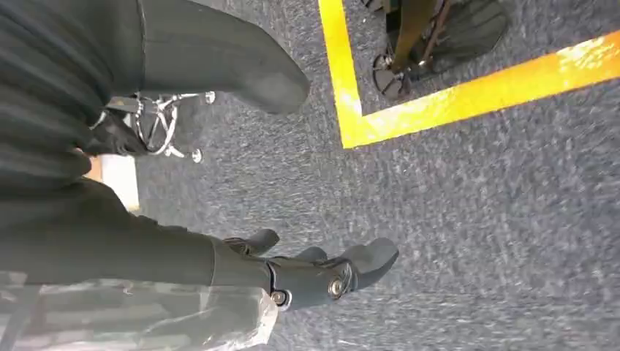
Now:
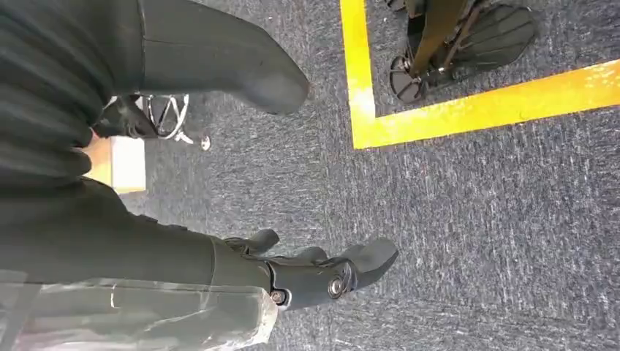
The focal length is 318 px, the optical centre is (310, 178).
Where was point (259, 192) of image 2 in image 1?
[253, 200]
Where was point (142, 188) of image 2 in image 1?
[135, 207]
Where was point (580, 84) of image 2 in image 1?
[555, 67]
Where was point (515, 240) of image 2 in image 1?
[507, 223]
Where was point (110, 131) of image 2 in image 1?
[99, 149]
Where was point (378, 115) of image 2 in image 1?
[364, 113]
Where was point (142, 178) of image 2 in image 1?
[135, 197]
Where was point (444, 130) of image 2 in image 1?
[430, 122]
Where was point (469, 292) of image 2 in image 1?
[467, 280]
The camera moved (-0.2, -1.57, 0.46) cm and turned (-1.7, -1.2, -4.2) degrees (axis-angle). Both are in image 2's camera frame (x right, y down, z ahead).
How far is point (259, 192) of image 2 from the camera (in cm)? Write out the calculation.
Match in image 1: (253, 200)
Lens distortion: small
Corrected for the turn = (253, 200) rotated by (1.7, 1.2, 4.2) degrees = (259, 187)
Shift in y = 187 - 192 = -5 px, too small to triangulate
Depth by eye ≈ 88.6 cm
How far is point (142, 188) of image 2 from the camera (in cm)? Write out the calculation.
Match in image 1: (135, 207)
Lens distortion: small
Corrected for the turn = (135, 207) rotated by (1.7, 1.2, 4.2) degrees = (143, 185)
Shift in y = 185 - 188 = -3 px, too small to triangulate
Depth by eye ≈ 137.6 cm
